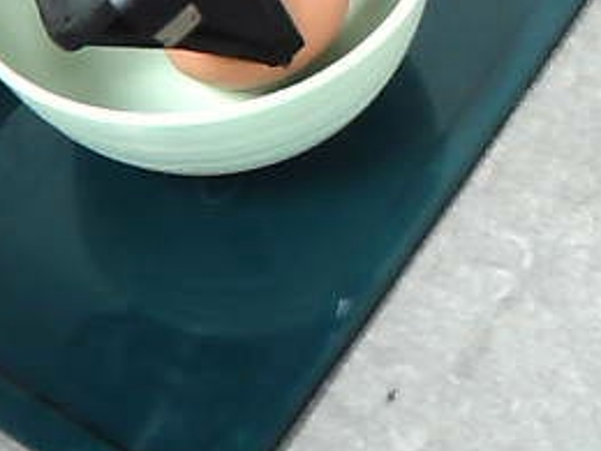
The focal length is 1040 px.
[request] From where the camera is, is the point at (x=535, y=17) the more distant one compared to the point at (x=320, y=109)? True or false?
[reply] True
[request] Find the depth of the point at (x=447, y=179). Use centimetres. Just the number.
[reply] 30.5
[request] Give an estimate of the distance between the point at (x=320, y=109) and the point at (x=368, y=375). Use centimetres. Just the number.
[reply] 7.3
[request] What is the depth value of the point at (x=562, y=345)? Use centimetres. Just the number.
[reply] 27.9
